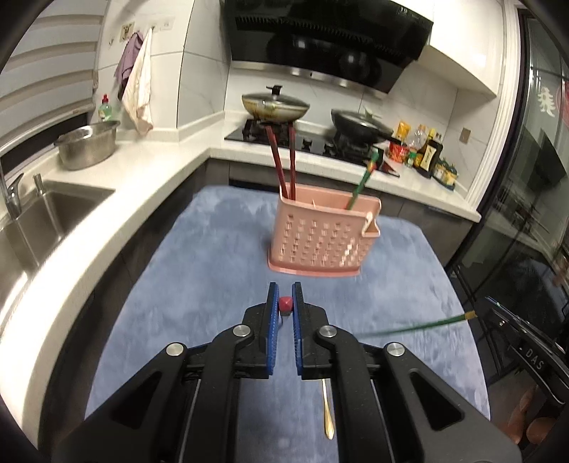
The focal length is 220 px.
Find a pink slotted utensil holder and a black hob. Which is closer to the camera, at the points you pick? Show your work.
Pink slotted utensil holder: at (319, 238), depth ~ 35.5 cm
Black hob: at (354, 156), depth ~ 91.5 cm
Compare the depths: 35.5 < 91.5
Answer: pink slotted utensil holder
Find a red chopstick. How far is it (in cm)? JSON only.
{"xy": [279, 172], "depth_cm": 33.6}
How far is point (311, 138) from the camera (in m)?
1.058
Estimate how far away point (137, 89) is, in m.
0.519
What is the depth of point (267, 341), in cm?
7.7
